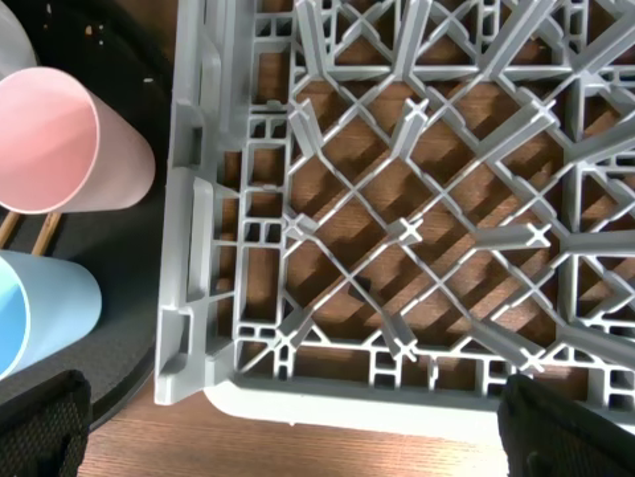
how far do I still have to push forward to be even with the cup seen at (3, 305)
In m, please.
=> Estimated 0.164 m.
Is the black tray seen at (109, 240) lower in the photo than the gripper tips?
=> No.
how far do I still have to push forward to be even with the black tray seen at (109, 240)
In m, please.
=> Estimated 0.207 m.
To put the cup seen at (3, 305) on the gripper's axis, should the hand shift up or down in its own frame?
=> For pointing at the cup seen at (3, 305), the required vertical shift in gripper coordinates is down.
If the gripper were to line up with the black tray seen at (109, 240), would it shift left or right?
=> Left.
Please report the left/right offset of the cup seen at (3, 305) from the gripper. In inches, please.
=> 7.5 in to the left to line up with the cup seen at (3, 305).
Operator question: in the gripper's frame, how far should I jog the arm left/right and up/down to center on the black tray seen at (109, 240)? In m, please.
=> The in-plane displacement from the gripper axis to the black tray seen at (109, 240) amounts to 0.133 m to the left and 0.059 m down.
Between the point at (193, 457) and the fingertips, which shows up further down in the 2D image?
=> In the 2D image, the point at (193, 457) appears further down.
